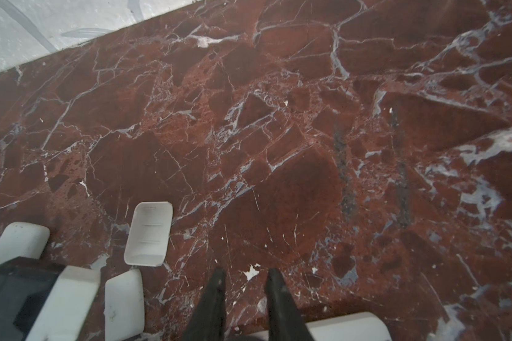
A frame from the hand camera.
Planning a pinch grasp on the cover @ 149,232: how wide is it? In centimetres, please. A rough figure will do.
About 4 cm.

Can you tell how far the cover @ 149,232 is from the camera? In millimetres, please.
About 204 mm.

